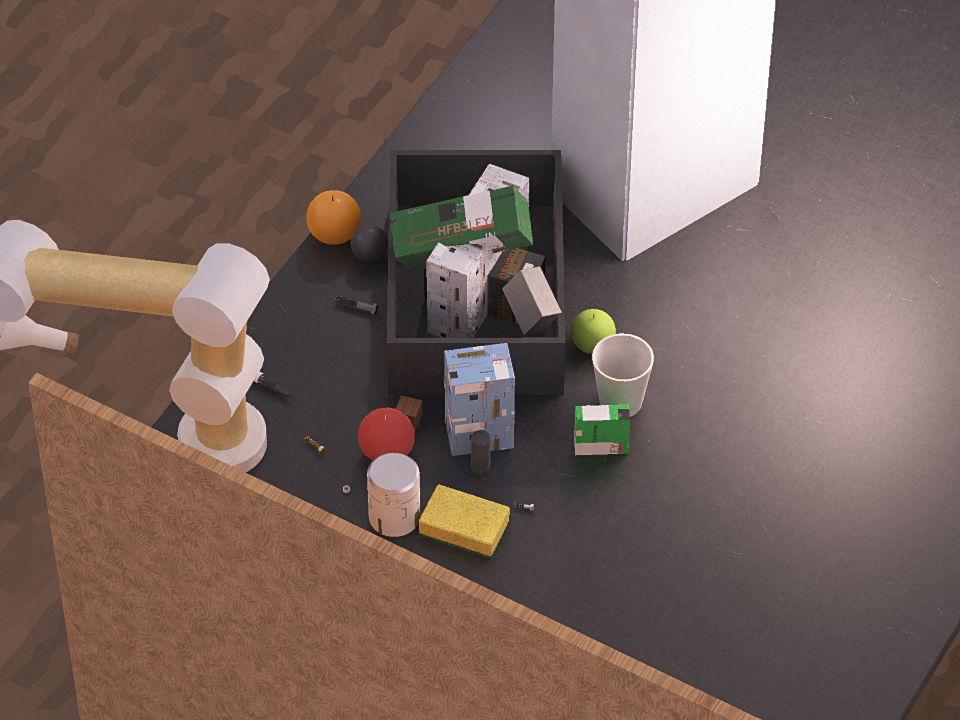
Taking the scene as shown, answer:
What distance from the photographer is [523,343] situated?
17.242ft

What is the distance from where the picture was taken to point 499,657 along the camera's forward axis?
4756mm

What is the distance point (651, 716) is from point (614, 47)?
3.465 feet

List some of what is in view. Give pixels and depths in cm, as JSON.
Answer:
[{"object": "bolt", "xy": [358, 304], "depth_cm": 544.2}, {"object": "cylinder", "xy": [480, 451], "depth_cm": 521.3}]

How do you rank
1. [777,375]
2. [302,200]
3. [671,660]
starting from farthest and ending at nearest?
[302,200]
[777,375]
[671,660]

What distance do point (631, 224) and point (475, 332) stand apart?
11.39 inches

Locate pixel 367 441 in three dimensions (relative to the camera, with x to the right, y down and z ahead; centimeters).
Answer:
(-16.3, 11.8, 522.0)

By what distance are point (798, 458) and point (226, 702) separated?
0.906 meters

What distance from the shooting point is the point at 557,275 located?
5336 millimetres

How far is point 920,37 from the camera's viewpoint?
228.80 inches

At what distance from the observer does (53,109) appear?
22.896 feet

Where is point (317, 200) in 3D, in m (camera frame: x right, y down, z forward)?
(-0.247, -0.243, 5.495)

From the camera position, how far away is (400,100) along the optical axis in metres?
6.994

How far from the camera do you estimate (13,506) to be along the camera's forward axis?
20.916ft

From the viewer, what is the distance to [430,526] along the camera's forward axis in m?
5.154

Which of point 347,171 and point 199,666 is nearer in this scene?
point 199,666

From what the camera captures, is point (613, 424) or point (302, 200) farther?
point (302, 200)

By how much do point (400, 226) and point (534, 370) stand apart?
292 millimetres
